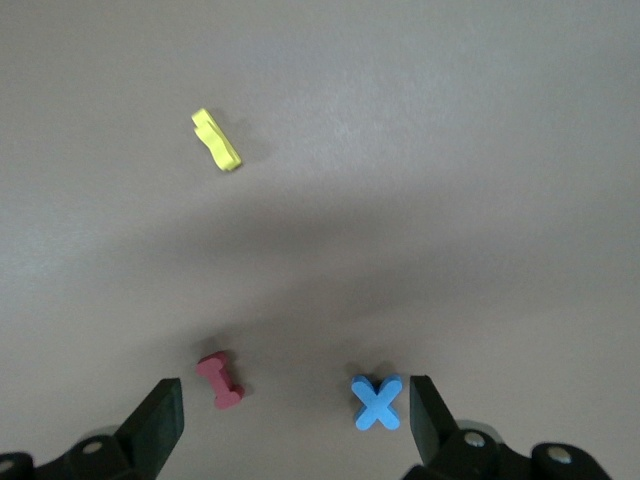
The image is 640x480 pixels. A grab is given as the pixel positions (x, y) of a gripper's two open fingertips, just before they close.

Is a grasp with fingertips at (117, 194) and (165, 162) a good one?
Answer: No

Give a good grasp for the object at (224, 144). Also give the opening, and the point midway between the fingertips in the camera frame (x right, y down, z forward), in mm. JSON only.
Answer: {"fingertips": [[193, 157], [241, 121]], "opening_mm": 32, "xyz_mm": [-55, -53, 201]}

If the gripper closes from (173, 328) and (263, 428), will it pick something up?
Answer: Yes

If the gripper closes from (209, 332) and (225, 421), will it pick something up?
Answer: Yes

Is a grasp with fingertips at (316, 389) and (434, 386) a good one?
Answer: Yes

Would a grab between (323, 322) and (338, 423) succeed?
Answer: No

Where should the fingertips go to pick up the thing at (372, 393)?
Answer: [[339, 445], [419, 351]]

